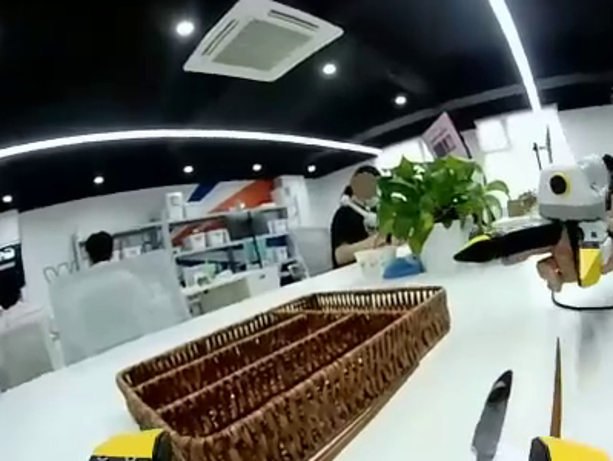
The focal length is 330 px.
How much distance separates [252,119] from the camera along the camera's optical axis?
3757 millimetres

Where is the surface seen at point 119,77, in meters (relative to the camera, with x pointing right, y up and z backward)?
(-1.610, 1.340, -2.195)

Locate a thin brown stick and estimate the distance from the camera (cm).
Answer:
(556, 389), 16.1 cm

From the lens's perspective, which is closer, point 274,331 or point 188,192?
point 274,331

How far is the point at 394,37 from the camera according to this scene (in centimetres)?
253.3

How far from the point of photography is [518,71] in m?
2.983

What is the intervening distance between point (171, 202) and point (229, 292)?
1.707m

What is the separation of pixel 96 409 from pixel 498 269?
801 millimetres

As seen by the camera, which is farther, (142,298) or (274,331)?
(142,298)

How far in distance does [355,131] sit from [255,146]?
1.500 meters

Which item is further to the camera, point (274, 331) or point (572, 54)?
point (572, 54)

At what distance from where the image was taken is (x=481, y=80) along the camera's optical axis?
3.334m

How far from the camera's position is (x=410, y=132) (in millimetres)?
4825

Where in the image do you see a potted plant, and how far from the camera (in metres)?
[437, 195], 0.727 metres

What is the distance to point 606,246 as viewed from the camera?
0.662 feet

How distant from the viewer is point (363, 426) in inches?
8.01

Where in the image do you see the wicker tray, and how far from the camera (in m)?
(283, 375), 0.281 m

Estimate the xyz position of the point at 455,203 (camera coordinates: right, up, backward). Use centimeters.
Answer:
(35.5, 7.4, -72.4)

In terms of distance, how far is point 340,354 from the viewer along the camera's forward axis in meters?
0.334

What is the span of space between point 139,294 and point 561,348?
1.088 metres
